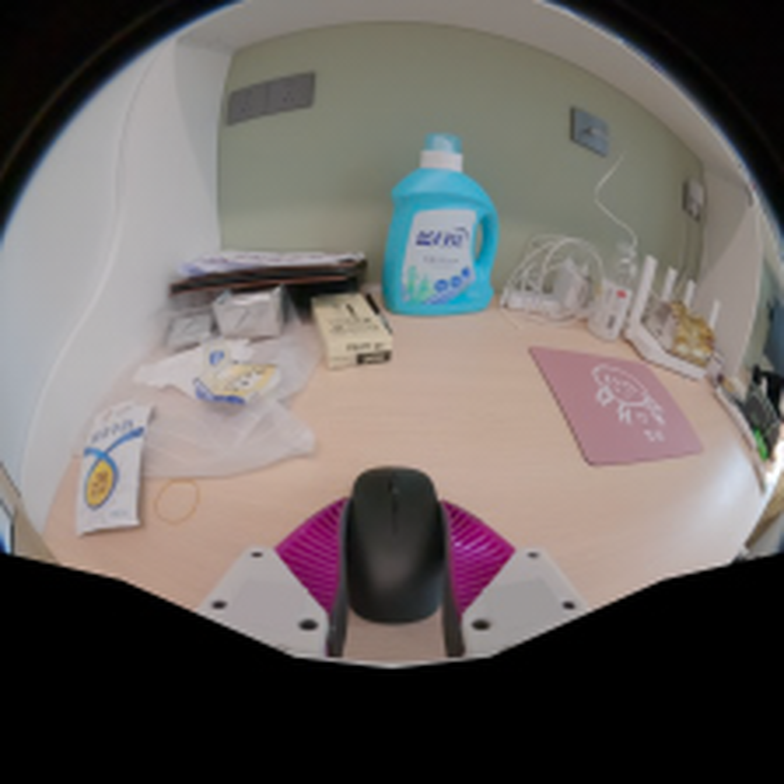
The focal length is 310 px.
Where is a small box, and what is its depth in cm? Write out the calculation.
Pixel: (348, 330)
Endpoints: (319, 334), (385, 323)
Size in pixels = √((385 - 319)² + (334 - 323)²) = 67 px
Real size ≈ 7.7 cm
Depth = focal length × real size / size in pixels = 310 × 7.7 / 67 = 35.6 cm
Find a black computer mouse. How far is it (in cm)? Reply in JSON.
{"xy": [393, 544], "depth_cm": 11.8}
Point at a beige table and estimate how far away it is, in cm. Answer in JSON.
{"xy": [421, 404], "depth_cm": 29.1}
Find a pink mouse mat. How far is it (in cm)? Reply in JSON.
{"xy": [621, 397], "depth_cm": 31.6}
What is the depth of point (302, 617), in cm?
6.3
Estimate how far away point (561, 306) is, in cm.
48.1
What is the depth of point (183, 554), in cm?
15.0
